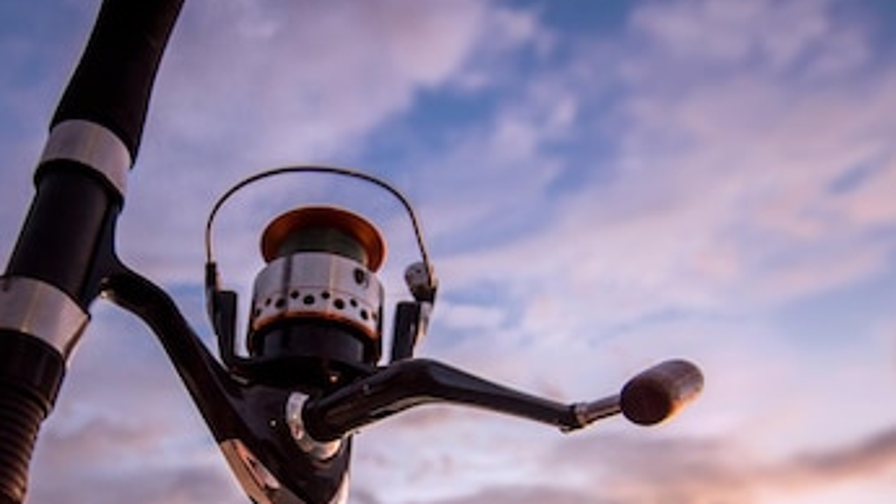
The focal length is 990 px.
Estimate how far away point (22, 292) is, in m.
0.23
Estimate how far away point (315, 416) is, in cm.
31.7
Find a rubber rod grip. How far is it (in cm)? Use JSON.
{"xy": [128, 42], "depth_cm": 28.7}
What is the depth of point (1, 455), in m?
0.21
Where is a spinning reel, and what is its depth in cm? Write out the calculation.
Position in the image: (336, 357)
Edges: (102, 289), (679, 409)
Span in pixels = sqrt((679 - 102)^2 + (409 - 289)^2) = 589 px
Physical span: about 19.7 cm
Depth = focal length * physical span / span in pixels = 990 * 19.7 / 589 = 33.1 cm
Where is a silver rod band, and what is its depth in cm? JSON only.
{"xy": [35, 313], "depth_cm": 22.9}
